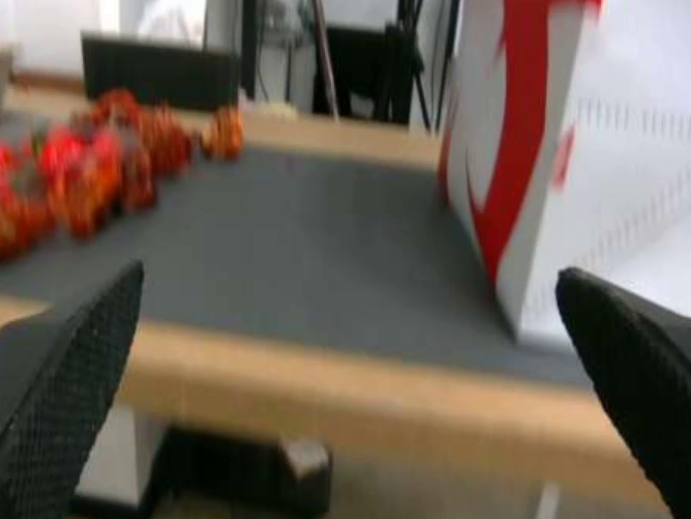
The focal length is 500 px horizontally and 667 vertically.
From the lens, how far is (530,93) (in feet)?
0.93

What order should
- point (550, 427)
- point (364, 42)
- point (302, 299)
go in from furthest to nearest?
point (364, 42), point (302, 299), point (550, 427)

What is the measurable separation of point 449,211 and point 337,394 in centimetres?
28.0

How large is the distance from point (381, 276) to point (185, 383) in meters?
0.15

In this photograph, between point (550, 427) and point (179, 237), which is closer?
point (550, 427)

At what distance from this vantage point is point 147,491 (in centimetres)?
117.7

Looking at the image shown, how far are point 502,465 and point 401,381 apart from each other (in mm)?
50

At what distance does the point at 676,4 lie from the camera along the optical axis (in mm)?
241

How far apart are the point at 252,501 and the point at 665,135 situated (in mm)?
1163

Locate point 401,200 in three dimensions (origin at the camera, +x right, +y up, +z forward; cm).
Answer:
(5.3, 4.2, 48.7)

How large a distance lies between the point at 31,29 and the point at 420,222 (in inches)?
29.43

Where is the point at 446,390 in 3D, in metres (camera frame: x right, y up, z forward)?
(0.046, -0.046, 0.238)

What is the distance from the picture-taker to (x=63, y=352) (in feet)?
0.27

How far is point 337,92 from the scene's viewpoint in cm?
282.8

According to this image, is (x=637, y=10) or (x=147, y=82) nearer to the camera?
(x=637, y=10)

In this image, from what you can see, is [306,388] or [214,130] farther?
[214,130]

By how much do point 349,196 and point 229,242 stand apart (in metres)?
0.16

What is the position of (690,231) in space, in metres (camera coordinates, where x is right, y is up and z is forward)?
(0.173, 0.011, 0.266)

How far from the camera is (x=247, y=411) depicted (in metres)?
0.23

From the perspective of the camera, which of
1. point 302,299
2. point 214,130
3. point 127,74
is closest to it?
point 302,299

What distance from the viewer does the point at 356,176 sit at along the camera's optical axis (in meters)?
0.54

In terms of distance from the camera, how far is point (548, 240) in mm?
265

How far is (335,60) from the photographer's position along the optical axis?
279.6cm
